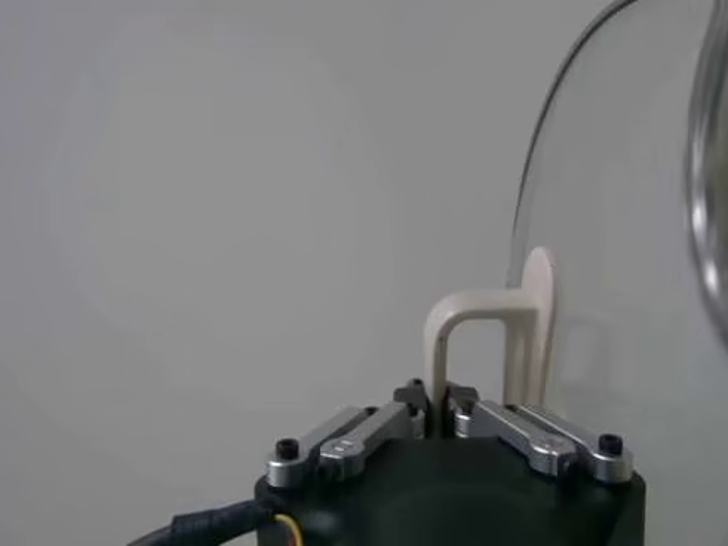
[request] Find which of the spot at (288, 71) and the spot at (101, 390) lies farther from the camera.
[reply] the spot at (101, 390)
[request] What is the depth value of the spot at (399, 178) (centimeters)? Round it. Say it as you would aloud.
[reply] fifty-five centimetres
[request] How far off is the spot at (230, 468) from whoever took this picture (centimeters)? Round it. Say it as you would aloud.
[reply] sixty-seven centimetres
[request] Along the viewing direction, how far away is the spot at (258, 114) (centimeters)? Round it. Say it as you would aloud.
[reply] fifty-seven centimetres
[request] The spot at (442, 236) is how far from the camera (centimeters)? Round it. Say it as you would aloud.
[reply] fifty-six centimetres
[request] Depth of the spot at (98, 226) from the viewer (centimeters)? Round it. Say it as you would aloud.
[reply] sixty-three centimetres
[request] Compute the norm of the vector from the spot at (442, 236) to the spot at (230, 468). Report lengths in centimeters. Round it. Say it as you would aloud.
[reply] forty-two centimetres
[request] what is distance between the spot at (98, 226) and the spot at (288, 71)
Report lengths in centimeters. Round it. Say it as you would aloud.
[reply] thirty centimetres
